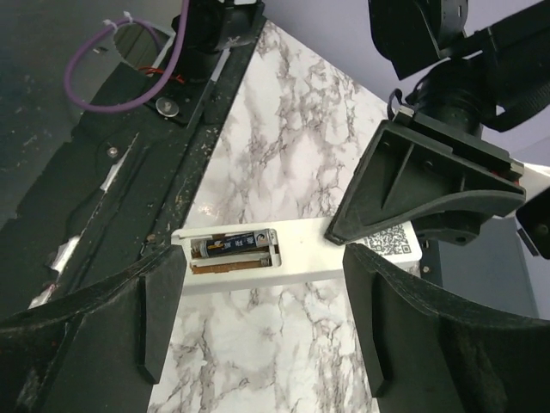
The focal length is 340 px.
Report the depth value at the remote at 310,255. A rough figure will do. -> 20 centimetres
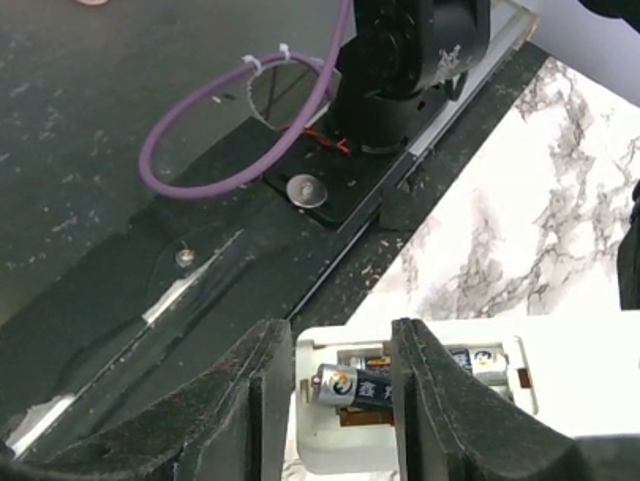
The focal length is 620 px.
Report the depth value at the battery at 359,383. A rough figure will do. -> 15 centimetres
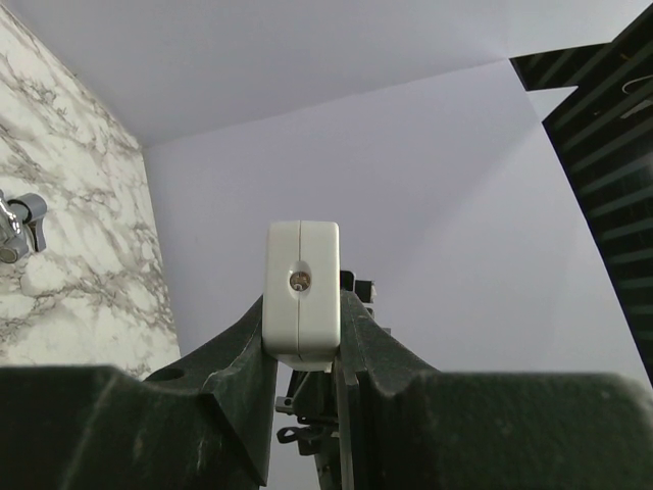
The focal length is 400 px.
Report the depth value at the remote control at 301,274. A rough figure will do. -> 10 centimetres
